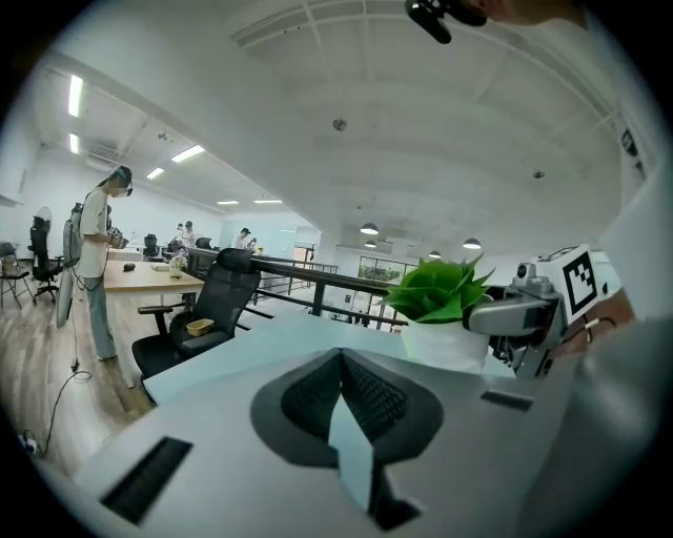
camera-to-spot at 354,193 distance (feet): 15.9
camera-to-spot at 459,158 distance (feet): 7.6
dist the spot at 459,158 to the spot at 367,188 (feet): 8.6
